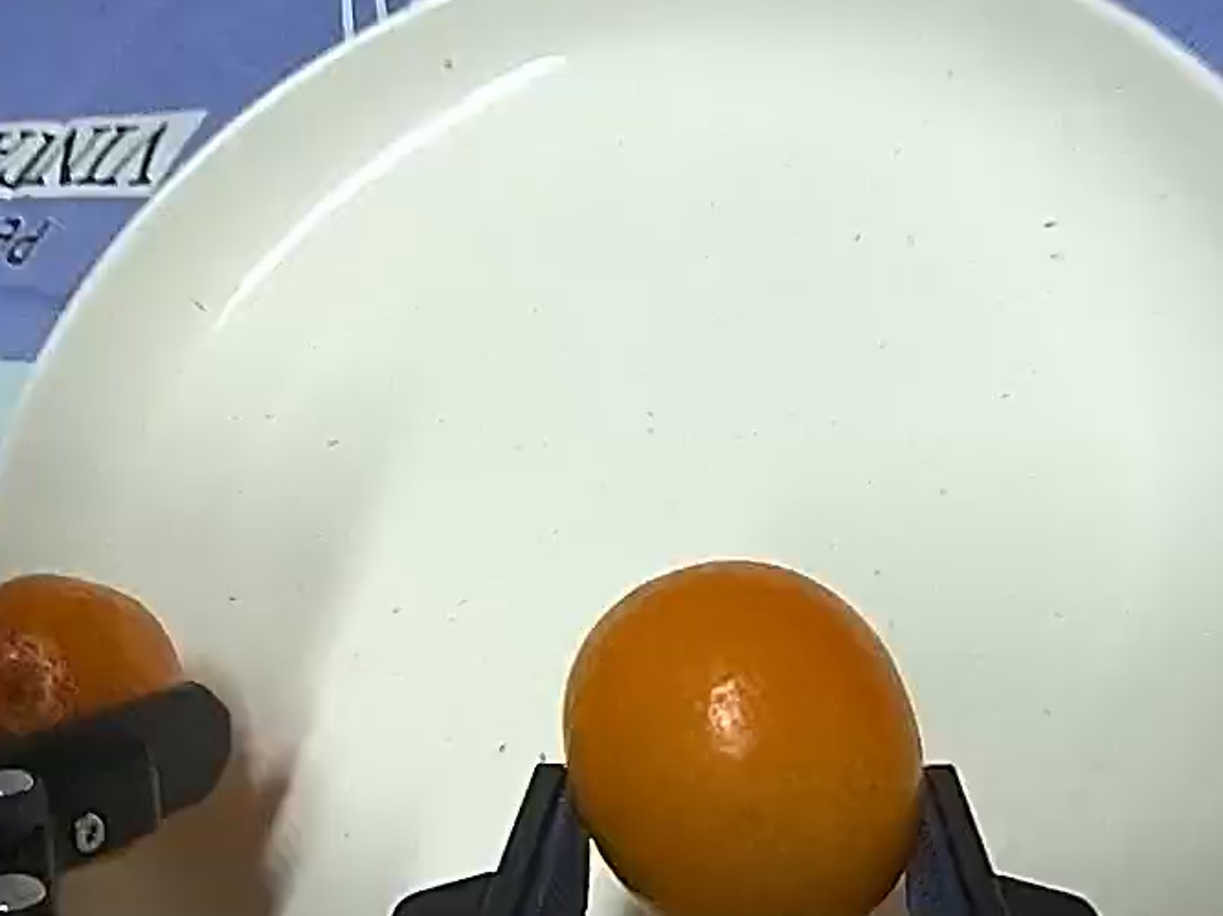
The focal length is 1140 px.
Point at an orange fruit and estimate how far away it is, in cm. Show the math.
Location: (746, 757)
Endpoints: (571, 779), (917, 732)
Apparent span = √((917 − 571)² + (779 − 732)²) = 349 px
True span ≈ 3.5 cm
Distance = focal length × true span / apparent span = 1140 × 3.5 / 349 = 11.4 cm
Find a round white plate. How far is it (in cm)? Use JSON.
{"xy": [858, 259], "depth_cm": 20.9}
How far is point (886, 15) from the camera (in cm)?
21.9
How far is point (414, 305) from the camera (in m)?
0.227
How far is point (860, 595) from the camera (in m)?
0.177
